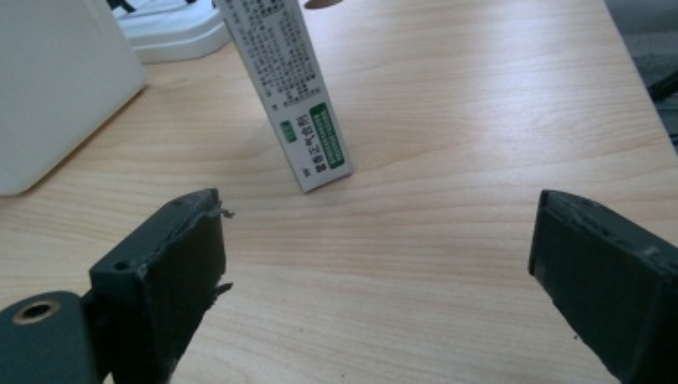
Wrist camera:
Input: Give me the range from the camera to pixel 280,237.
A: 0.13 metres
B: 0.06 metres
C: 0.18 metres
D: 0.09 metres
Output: C
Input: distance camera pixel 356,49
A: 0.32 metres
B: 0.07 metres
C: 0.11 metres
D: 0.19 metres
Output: A
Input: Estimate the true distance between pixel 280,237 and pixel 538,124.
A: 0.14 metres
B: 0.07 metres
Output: A
